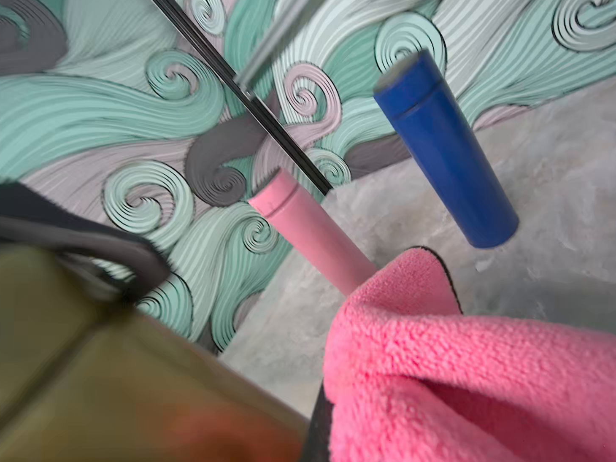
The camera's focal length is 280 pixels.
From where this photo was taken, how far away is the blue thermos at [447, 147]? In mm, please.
Looks like 271 mm.
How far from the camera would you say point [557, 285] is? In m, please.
0.244 m, roughly.
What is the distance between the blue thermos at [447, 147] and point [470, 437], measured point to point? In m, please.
I'd say 0.273 m.
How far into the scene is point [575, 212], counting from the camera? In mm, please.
273 mm or so.
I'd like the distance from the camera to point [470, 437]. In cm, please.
It's 5.1 cm away.
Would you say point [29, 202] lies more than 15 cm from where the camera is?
No.
